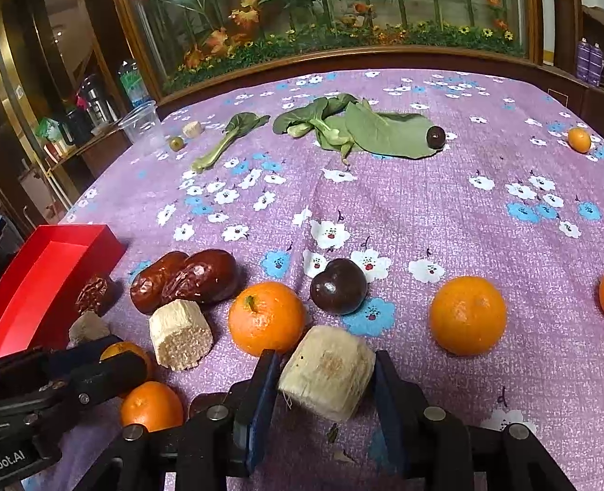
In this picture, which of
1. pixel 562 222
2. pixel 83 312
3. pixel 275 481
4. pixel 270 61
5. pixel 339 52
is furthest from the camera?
pixel 270 61

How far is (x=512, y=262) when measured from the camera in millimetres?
140

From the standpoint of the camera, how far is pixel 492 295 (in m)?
0.10

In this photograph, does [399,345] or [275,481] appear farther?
[399,345]

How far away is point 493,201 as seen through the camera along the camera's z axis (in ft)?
0.59

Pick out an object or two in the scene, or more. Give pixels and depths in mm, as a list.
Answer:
- pale sugarcane chunk [327,372]: 91 mm

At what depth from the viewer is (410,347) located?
122mm

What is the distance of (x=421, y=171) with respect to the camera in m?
0.22

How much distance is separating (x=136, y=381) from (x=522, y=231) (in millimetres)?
247

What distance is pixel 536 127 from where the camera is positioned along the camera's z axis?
0.26 m

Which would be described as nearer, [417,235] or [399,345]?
[399,345]

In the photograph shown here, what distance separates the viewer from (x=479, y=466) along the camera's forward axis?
0.05 m

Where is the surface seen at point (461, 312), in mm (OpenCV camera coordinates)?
(64, 25, 101)

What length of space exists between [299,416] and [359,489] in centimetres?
4.2

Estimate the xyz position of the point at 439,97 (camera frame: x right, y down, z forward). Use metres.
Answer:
(0.197, -0.229, 0.357)

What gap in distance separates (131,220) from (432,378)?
1.035 ft

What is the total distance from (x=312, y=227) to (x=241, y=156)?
0.17 meters

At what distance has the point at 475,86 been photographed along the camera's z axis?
1.272 ft
